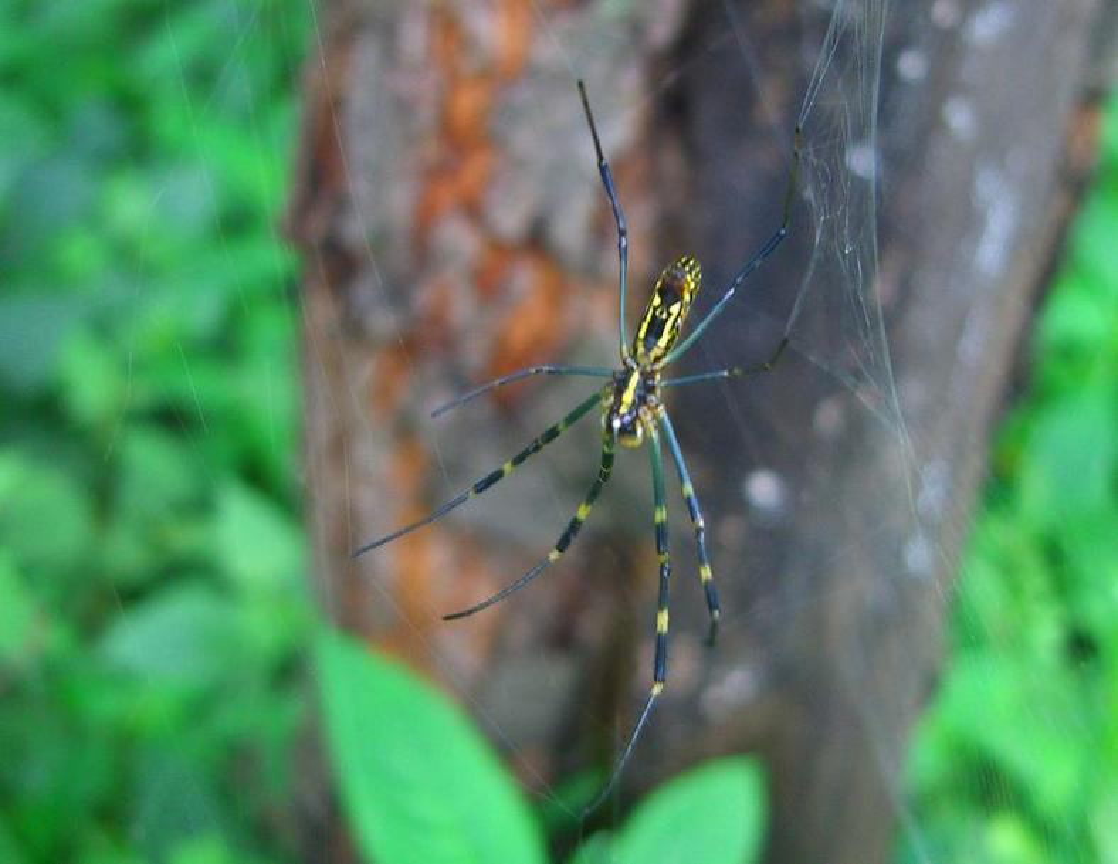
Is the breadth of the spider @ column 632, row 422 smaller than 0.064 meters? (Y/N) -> Y
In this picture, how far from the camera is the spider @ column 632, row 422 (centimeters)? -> about 27.4 centimeters
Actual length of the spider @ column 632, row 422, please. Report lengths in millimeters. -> about 102 millimeters
